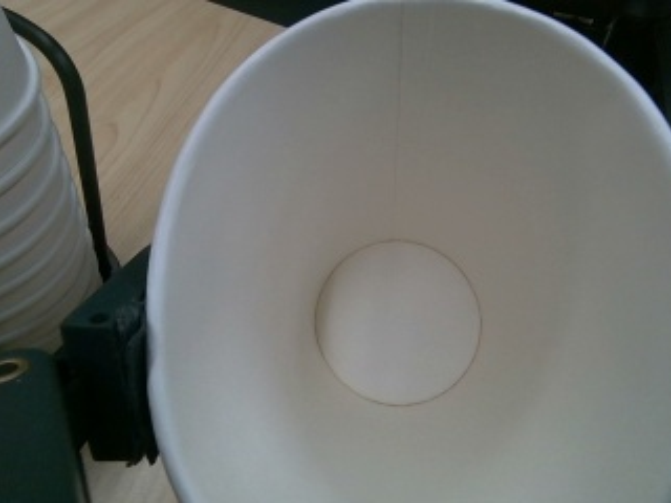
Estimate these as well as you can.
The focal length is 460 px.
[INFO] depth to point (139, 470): 19.2 centimetres
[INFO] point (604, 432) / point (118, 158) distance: 30.9 centimetres
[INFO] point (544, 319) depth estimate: 9.5 centimetres
